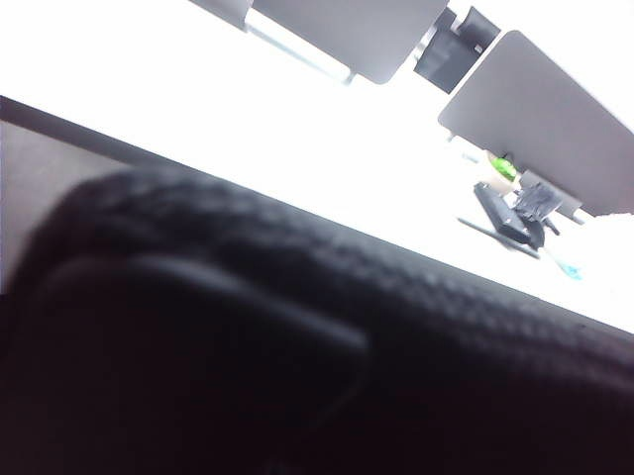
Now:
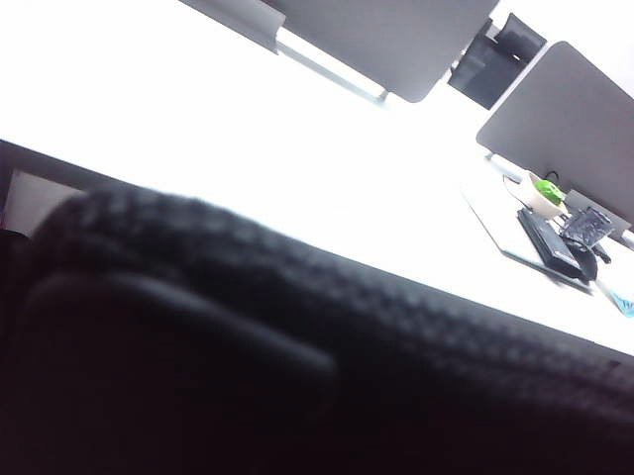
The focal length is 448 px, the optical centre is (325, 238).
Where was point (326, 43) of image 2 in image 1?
[296, 25]
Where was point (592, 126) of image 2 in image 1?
[543, 109]
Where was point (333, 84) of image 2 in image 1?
[303, 65]
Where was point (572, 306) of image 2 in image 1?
[521, 269]
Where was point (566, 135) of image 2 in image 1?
[519, 117]
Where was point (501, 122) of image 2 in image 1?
[461, 105]
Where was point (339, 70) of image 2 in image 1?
[308, 53]
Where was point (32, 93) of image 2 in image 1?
[25, 57]
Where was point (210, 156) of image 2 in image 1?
[190, 122]
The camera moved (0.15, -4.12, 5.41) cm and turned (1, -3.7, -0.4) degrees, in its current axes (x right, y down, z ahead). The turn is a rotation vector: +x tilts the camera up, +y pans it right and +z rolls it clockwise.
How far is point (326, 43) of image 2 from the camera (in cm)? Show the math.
Same point in image 1: (296, 25)
Lens distortion: small
Corrected for the turn = (296, 25) rotated by (-1, 3.7, 0.4) degrees = (327, 35)
Disparity in y = 35 - 43 = -8 px, too small to triangulate
Depth by eye: about 99.7 cm
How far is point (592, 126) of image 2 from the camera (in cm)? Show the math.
Same point in image 1: (543, 109)
Lens distortion: small
Corrected for the turn = (543, 109) rotated by (-1, 3.7, 0.4) degrees = (580, 115)
Disparity in x = 580 - 592 = -12 px
Pixels from centre = 580 - 325 = 255 px
Depth = (focal length * move right - pixels from centre * move ahead) / disparity = (448 * 0.15 - 255 * 5.41) / (-12) = (67.2 - 1379.55) / (-12) = -1312.35 / (-12) = 109.4 cm
